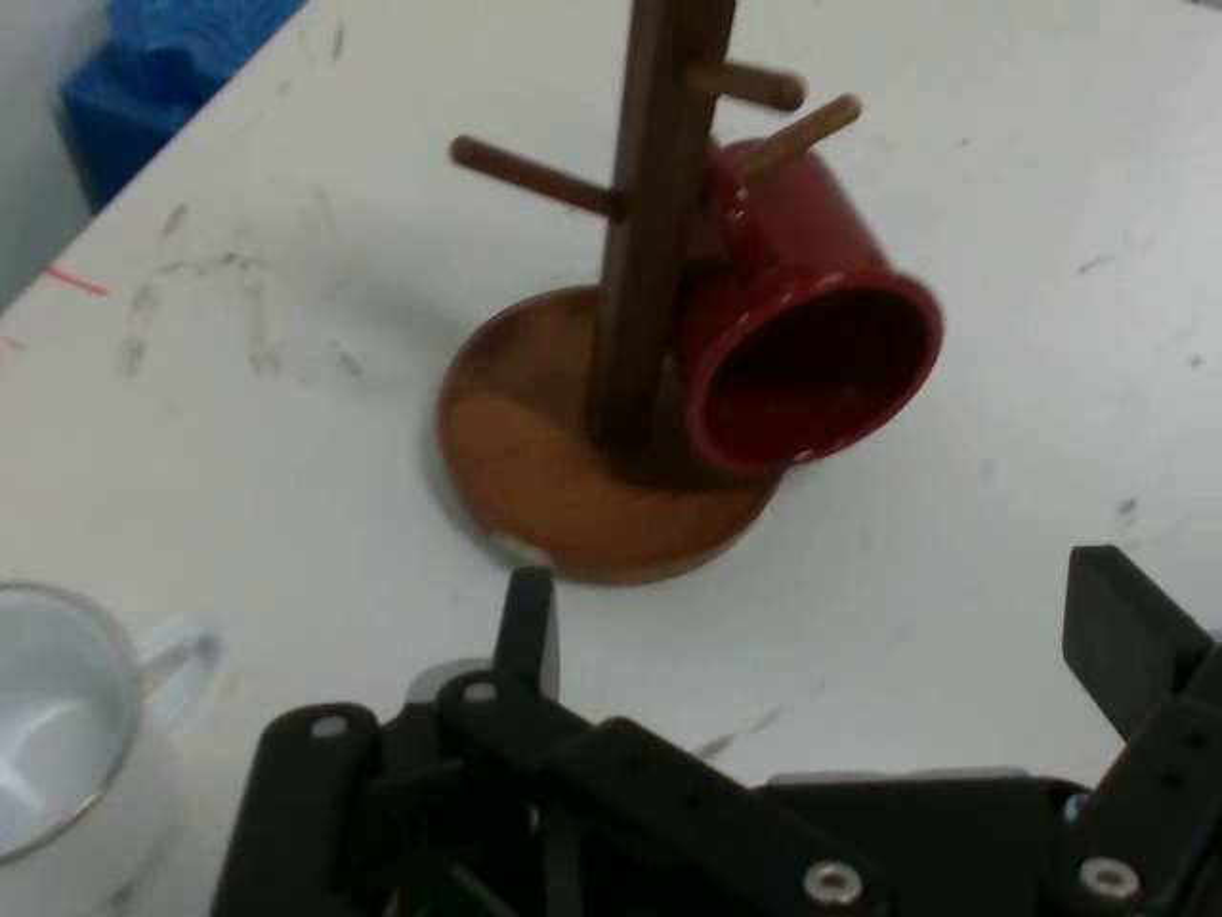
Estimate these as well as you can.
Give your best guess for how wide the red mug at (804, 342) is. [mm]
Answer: 95 mm.
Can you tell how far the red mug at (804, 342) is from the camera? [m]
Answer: 0.459 m.
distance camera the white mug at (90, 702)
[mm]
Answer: 398 mm.
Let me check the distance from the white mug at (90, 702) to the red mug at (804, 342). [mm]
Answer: 292 mm.
